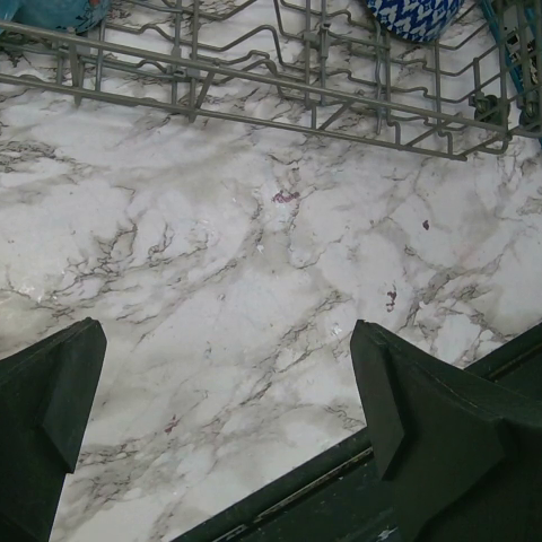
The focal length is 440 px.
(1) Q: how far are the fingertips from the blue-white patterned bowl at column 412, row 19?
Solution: Around 39.7 cm.
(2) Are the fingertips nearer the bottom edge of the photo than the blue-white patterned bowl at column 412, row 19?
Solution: Yes.
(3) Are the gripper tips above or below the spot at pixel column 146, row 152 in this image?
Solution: Below.
